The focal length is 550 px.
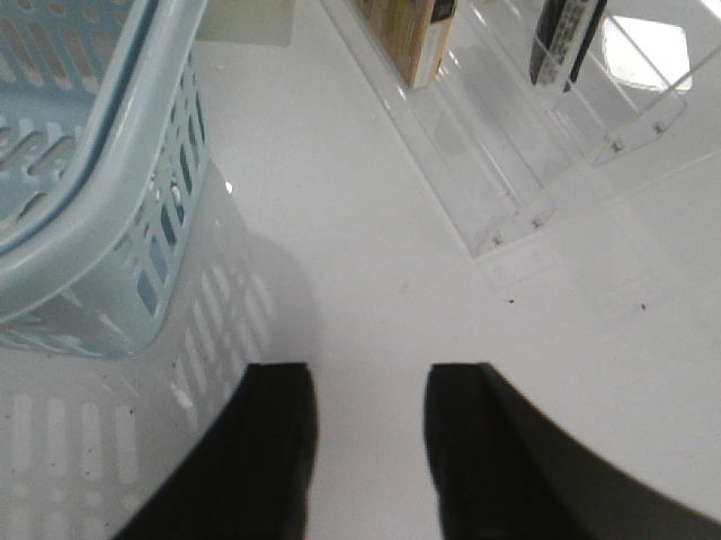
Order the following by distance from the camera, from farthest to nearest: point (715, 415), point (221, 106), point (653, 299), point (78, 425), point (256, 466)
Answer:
1. point (221, 106)
2. point (653, 299)
3. point (715, 415)
4. point (78, 425)
5. point (256, 466)

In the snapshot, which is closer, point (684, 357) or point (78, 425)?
point (78, 425)

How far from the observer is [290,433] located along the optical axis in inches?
3.47

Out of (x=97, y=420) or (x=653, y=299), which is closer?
(x=97, y=420)

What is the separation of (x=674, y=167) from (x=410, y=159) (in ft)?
0.66

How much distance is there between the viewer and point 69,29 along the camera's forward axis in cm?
33.2

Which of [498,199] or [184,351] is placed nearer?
[184,351]

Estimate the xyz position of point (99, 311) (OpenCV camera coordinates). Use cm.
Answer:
(-11.4, 2.4, 24.8)

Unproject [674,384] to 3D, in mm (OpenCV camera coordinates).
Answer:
(200, 80, 353)

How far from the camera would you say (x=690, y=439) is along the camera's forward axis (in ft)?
1.11

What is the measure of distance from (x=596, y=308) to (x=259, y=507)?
343mm

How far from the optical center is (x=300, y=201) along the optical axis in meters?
0.39

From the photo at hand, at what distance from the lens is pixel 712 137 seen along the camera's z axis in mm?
436

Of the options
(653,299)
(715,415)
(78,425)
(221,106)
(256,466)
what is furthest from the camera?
(221,106)

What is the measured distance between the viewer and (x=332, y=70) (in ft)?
1.44

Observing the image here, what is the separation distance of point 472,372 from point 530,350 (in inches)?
10.45

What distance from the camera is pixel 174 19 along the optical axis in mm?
202

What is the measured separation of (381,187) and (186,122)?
0.15 m

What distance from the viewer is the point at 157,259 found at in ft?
1.00

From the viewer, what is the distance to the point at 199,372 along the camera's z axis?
0.34 m

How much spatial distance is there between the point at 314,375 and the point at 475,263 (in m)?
0.13

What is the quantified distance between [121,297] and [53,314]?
0.03 meters

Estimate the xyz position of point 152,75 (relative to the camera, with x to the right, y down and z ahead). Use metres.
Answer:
(-0.070, -0.062, 0.190)
